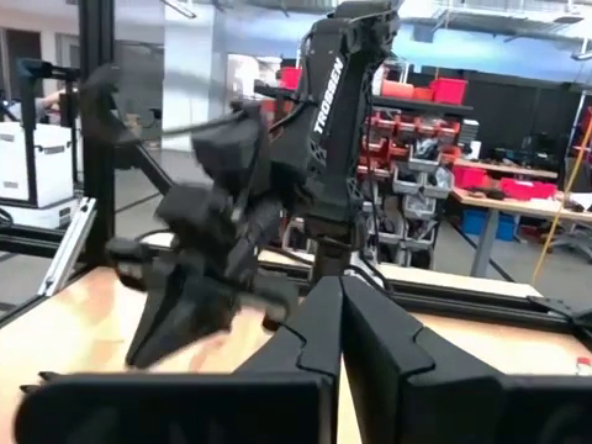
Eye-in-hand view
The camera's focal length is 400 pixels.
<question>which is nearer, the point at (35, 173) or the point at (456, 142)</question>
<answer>That's the point at (456, 142).</answer>
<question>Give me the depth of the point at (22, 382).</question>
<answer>Estimated at 0.36 metres.</answer>
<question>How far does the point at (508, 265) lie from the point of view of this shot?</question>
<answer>About 3.19 metres.</answer>
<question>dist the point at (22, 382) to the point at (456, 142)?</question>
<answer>Estimated: 2.09 metres.</answer>
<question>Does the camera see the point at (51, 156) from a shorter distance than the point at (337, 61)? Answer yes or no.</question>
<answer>No</answer>
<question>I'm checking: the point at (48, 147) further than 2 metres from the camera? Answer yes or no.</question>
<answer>Yes</answer>
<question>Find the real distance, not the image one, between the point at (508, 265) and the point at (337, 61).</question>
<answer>They're about 3.25 metres apart.</answer>
